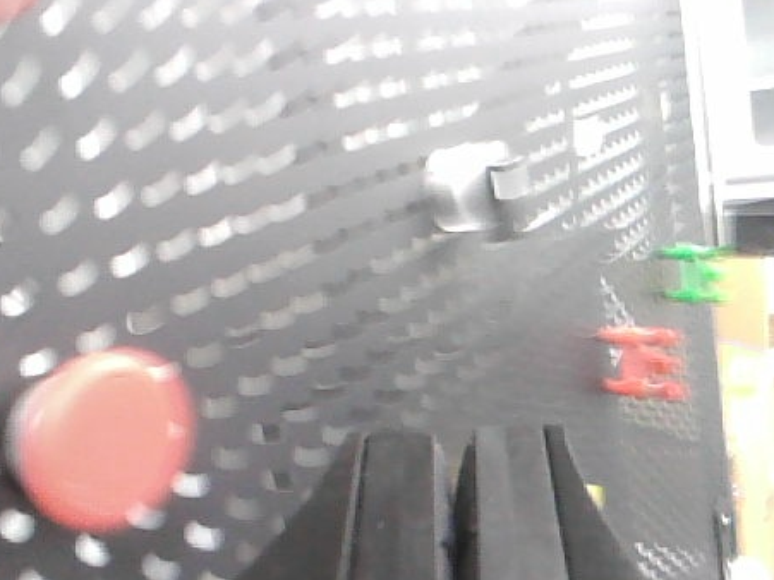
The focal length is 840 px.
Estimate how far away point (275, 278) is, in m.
0.258
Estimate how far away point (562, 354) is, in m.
0.465
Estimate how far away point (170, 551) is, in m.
0.225
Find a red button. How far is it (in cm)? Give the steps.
Position in the image: (103, 438)
Edges: (57, 371), (157, 507)
Size in pixels = √((157 - 57)² + (507 - 371)²) = 169 px
True size ≈ 3.9 cm
Distance = focal length · true size / size in pixels = 840 · 3.9 / 169 = 19.4 cm
